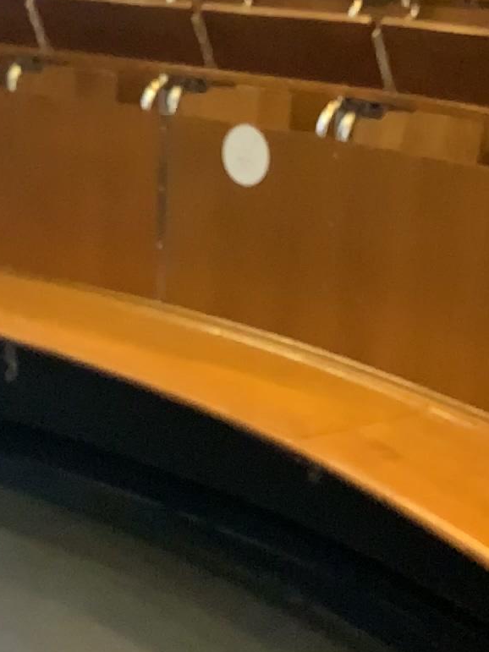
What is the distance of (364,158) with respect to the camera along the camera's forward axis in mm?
3014

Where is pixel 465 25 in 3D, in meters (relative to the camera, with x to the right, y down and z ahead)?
(0.47, -0.64, 2.98)

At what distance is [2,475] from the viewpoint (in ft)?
11.9

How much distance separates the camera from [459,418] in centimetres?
284

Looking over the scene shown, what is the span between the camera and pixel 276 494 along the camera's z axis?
11.3 feet

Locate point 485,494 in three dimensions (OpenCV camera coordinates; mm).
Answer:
(438, 308, 2497)

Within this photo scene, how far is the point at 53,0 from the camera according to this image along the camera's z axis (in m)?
3.67

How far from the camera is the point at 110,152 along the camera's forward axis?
353cm

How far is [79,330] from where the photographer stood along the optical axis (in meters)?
3.38

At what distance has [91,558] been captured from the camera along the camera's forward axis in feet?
10.5

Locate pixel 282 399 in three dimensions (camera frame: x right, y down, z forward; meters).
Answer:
(0.08, 0.16, 2.93)

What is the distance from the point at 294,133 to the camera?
3.18 metres
